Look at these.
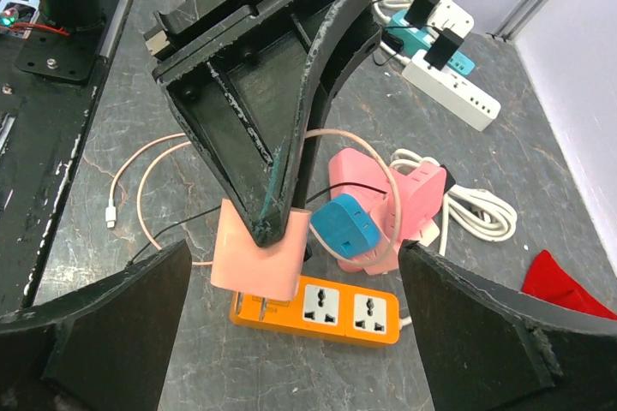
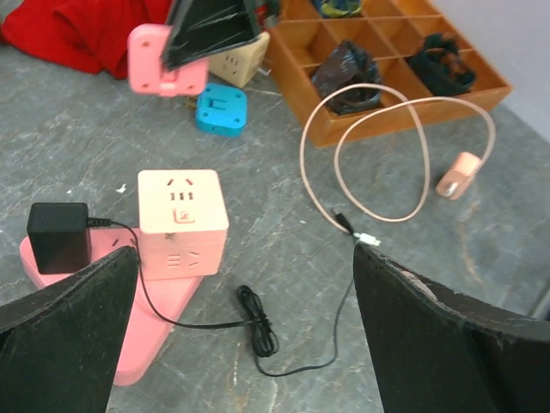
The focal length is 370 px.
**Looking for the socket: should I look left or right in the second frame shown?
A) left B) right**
A

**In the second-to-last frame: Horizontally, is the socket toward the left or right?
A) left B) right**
B

